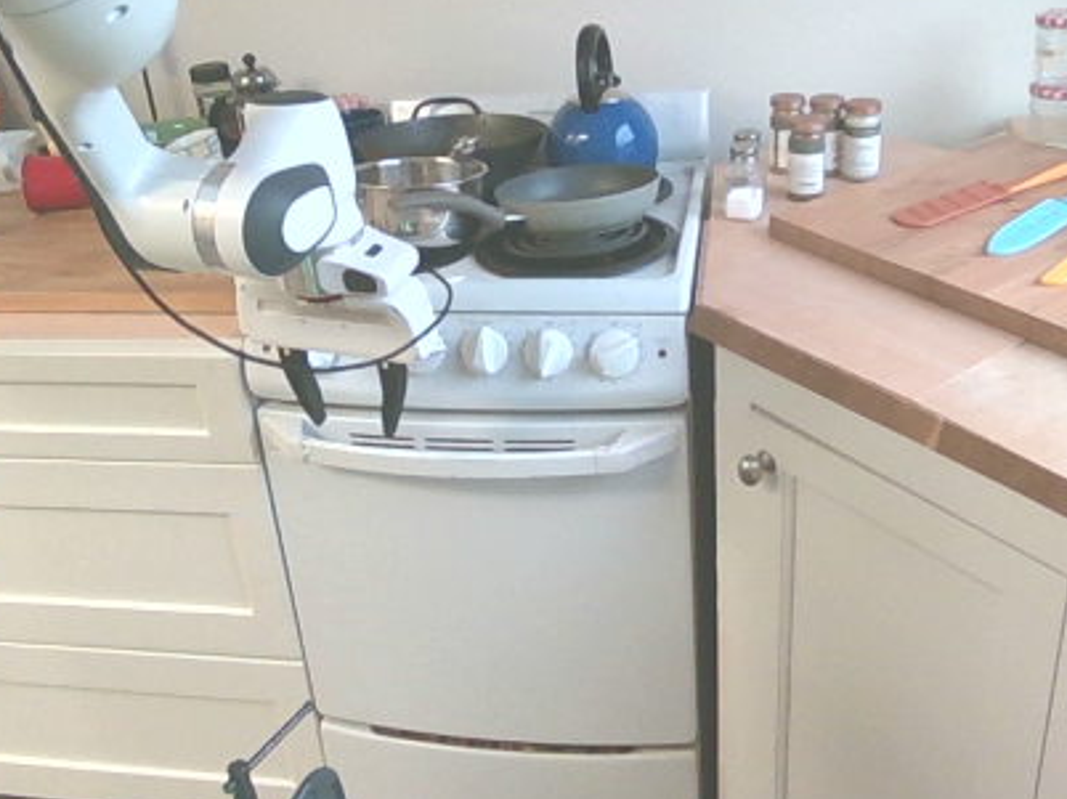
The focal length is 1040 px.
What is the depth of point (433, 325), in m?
0.972
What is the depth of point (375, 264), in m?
0.923
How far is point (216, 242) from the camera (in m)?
0.812
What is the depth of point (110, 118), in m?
0.790
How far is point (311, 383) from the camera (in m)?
1.040
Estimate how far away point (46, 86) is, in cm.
69.9
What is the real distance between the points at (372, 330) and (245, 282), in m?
0.136
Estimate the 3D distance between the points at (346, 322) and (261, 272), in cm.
15.6
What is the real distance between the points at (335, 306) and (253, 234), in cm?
17.7
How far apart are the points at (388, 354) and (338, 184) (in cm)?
17.1
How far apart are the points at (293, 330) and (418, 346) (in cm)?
13.5
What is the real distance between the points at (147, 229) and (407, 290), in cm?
22.7
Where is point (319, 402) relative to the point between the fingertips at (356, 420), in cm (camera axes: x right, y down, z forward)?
-3.9, -1.8, 0.5
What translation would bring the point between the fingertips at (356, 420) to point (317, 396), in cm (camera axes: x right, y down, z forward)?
-4.0, -2.4, -0.1
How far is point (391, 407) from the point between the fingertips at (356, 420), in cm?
6.2
